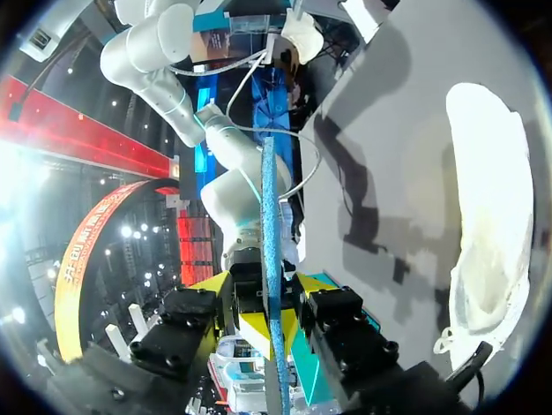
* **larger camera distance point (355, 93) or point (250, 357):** point (250, 357)
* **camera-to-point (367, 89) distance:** 315 mm
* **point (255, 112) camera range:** 2294 mm
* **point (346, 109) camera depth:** 423 mm
